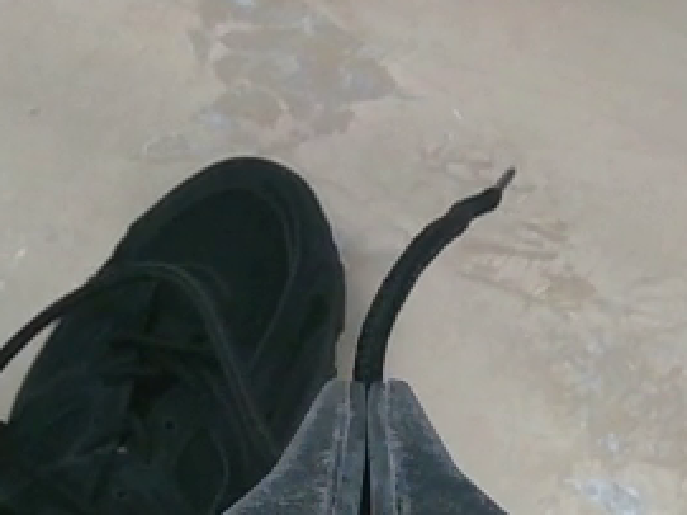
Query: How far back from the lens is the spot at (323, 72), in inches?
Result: 20 in
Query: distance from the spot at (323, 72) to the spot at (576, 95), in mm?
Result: 115 mm
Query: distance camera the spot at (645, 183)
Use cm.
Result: 48 cm
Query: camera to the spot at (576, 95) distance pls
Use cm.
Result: 50 cm
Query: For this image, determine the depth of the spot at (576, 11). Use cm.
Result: 52 cm
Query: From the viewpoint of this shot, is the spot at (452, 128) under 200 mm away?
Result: no
